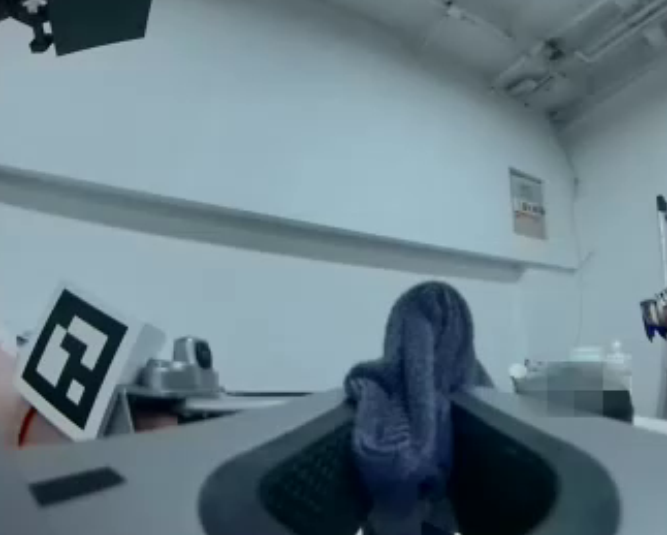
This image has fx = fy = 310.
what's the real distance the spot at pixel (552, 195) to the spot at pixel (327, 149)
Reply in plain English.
Roughly 2.01 m in a straight line.
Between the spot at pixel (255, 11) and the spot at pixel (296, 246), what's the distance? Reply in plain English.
I'd say 1.57 m.
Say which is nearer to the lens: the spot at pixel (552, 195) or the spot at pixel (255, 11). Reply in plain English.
The spot at pixel (255, 11) is nearer.
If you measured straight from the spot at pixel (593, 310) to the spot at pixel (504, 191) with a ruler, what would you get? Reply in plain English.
About 1.31 m, straight-line.
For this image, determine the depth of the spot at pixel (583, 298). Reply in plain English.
It's 2.15 m away.
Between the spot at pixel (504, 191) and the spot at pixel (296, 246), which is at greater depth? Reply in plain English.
The spot at pixel (504, 191) is more distant.
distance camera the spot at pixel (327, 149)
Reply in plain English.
I'd say 1.70 m.
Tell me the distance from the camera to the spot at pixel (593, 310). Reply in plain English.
Approximately 2.03 m.
